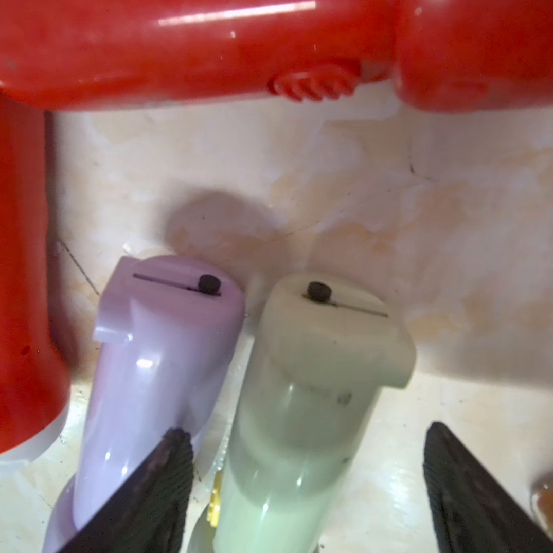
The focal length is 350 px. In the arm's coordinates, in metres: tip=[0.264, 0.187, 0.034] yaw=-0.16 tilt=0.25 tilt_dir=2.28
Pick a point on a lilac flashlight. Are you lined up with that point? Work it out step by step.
Lilac flashlight: pixel (158, 349)
Where the gripper would land: (309, 447)
Gap right in the image ≈ -0.037 m
Gap up in the image ≈ 0.029 m
Image right, in the arm's axes = (cos(yaw), sin(yaw)) = (cos(-0.16), sin(-0.16)) = (0.987, -0.159)
Image up, in the arm's axes = (-sin(yaw), cos(yaw)) = (0.159, 0.987)
Move = gap right * image right + gap up * image up = -0.037 * (0.987, -0.159) + 0.029 * (0.159, 0.987) = (-0.032, 0.035) m
New position = tip + move = (0.264, 0.187) + (-0.032, 0.035) = (0.232, 0.222) m
Length of the move = sqrt((-0.032)^2 + 0.035^2) = 0.047 m
Lined up (within 0.02 m)? 0.047 >= 0.02, so no
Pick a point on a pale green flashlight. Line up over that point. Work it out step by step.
Pale green flashlight: pixel (307, 376)
Where the gripper would land: (309, 447)
Gap right in the image ≈ 0.002 m
Gap up in the image ≈ 0.027 m
Image right, in the arm's axes = (cos(yaw), sin(yaw)) = (cos(-0.16), sin(-0.16)) = (0.987, -0.159)
Image up, in the arm's axes = (-sin(yaw), cos(yaw)) = (0.159, 0.987)
Move = gap right * image right + gap up * image up = 0.002 * (0.987, -0.159) + 0.027 * (0.159, 0.987) = (0.006, 0.026) m
New position = tip + move = (0.264, 0.187) + (0.006, 0.026) = (0.270, 0.213) m
Length of the move = sqrt(0.006^2 + 0.026^2) = 0.027 m
Lined up already (within 0.02 m)? 0.027 >= 0.02, so no
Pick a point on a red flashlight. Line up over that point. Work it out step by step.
Red flashlight: pixel (199, 33)
Where the gripper would land: (309, 447)
Gap right in the image ≈ -0.017 m
Gap up in the image ≈ 0.092 m
Image right, in the arm's axes = (cos(yaw), sin(yaw)) = (cos(-0.16), sin(-0.16)) = (0.987, -0.159)
Image up, in the arm's axes = (-sin(yaw), cos(yaw)) = (0.159, 0.987)
Move = gap right * image right + gap up * image up = -0.017 * (0.987, -0.159) + 0.092 * (0.159, 0.987) = (-0.002, 0.094) m
New position = tip + move = (0.264, 0.187) + (-0.002, 0.094) = (0.262, 0.281) m
Length of the move = sqrt((-0.002)^2 + 0.094^2) = 0.094 m
Lined up already (within 0.02 m)? 0.094 >= 0.02, so no
